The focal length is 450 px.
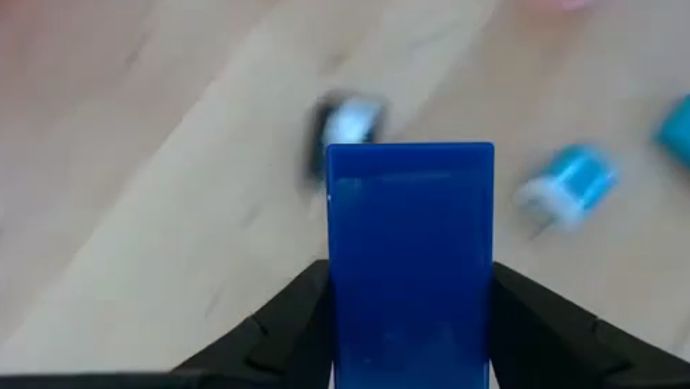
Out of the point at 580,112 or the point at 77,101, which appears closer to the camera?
the point at 77,101

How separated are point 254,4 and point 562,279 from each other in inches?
8.48

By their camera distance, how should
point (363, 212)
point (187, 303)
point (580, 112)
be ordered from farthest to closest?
point (580, 112) > point (187, 303) > point (363, 212)

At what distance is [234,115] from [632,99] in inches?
8.60

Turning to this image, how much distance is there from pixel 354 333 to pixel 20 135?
0.207 meters

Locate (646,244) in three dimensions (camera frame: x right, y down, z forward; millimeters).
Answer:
(166, 28, 239)

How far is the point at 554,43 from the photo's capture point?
24.7 centimetres

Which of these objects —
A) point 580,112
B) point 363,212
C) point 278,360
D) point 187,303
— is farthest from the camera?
point 580,112

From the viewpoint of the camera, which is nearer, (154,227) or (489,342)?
(489,342)

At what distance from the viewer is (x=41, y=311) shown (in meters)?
0.210

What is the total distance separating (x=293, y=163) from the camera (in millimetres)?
228

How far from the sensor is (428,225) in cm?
8.9

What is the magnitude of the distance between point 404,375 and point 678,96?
25.6cm

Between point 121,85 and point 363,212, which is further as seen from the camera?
point 121,85

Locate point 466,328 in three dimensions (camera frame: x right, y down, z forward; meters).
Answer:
(0.025, 0.027, 0.091)

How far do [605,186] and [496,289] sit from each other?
15.5 cm

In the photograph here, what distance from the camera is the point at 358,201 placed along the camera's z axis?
9.0cm

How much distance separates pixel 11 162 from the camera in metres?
0.216

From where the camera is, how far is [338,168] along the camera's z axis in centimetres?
9.0

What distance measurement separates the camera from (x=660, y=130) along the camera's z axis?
24.6 cm

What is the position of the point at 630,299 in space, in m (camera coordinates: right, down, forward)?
(0.155, 0.057, 0.235)

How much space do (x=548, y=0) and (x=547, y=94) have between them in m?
0.053

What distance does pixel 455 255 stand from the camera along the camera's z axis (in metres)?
0.090
